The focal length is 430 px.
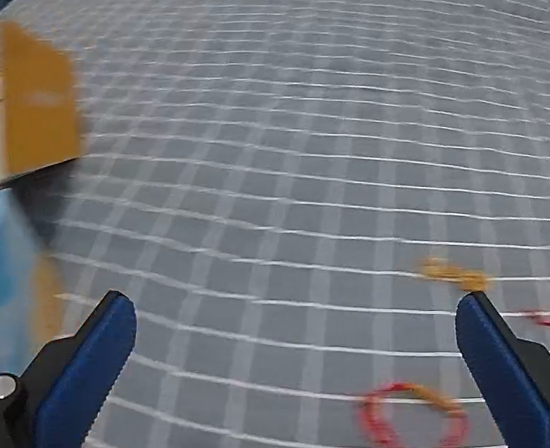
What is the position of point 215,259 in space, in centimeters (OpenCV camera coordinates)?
(-5.0, 3.0, 36.2)

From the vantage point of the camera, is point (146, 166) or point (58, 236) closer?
point (58, 236)

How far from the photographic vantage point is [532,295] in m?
0.319

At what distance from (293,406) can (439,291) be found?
0.149 meters

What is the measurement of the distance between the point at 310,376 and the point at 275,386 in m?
0.025

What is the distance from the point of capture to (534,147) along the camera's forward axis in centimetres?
45.7

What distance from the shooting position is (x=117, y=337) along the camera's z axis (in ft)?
0.334

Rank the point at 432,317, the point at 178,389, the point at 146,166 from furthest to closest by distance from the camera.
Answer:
the point at 146,166, the point at 432,317, the point at 178,389

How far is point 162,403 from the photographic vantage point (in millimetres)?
279

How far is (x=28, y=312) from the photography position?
10.56 inches

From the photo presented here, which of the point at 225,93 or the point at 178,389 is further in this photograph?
the point at 225,93

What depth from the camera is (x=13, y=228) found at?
26.5 cm

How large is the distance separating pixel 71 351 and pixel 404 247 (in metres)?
0.319

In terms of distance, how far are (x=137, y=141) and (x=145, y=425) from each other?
31.9 cm

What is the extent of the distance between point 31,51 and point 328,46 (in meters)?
0.445

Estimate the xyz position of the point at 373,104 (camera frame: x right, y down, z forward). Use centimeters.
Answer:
(12.3, -14.9, 51.7)

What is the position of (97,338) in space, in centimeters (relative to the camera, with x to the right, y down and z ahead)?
(-4.0, 2.7, 9.1)

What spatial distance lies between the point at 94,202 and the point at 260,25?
1.451ft

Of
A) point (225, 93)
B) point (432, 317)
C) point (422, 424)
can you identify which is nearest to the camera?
point (422, 424)

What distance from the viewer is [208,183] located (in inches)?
16.68

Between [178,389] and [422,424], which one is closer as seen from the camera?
[422,424]

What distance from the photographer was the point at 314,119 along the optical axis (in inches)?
19.54

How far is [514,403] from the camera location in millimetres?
75
